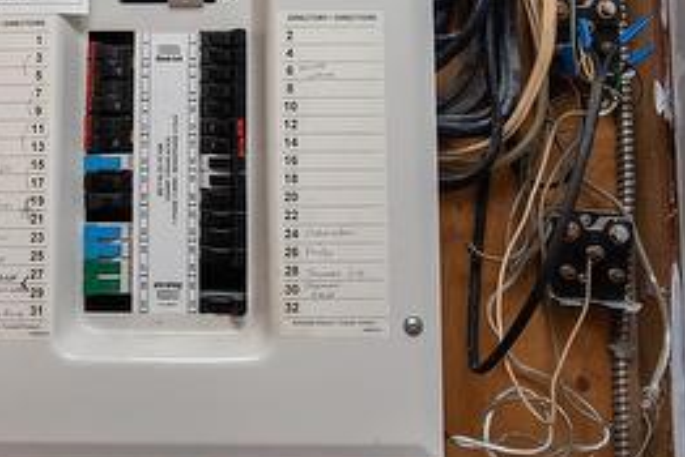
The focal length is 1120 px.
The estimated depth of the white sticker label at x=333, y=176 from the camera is 79.1 centimetres.
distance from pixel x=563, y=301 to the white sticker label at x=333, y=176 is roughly 23.7 centimetres
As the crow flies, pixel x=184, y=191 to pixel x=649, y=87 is 38.0 centimetres.
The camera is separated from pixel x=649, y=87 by 88.3 centimetres.
